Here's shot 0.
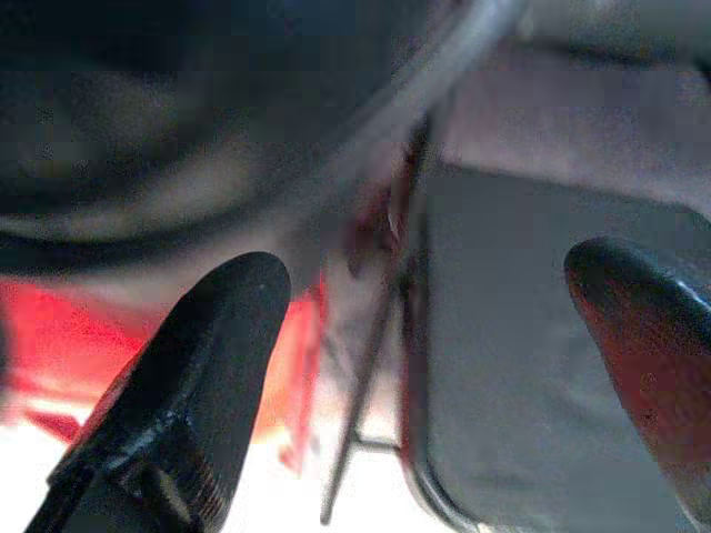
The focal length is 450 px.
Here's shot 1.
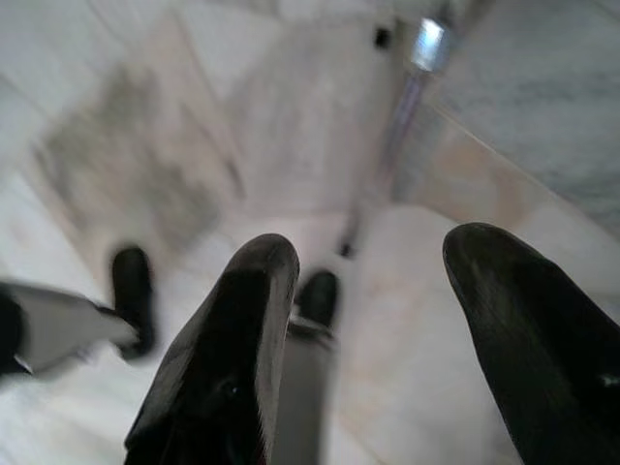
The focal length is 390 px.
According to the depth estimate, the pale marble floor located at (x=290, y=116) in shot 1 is 642 mm from the camera.
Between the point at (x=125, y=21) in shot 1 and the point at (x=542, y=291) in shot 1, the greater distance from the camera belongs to the point at (x=125, y=21) in shot 1.
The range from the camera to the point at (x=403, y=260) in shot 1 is 641 mm.
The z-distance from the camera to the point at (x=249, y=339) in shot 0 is 77 mm.
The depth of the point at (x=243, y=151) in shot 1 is 646 mm.
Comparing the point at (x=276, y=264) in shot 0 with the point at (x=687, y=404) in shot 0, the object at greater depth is the point at (x=276, y=264) in shot 0.
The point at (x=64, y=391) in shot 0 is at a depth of 372 mm.
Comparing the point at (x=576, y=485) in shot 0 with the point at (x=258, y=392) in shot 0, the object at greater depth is the point at (x=576, y=485) in shot 0.
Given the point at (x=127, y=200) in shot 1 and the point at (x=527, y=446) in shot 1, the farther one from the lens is the point at (x=127, y=200) in shot 1.
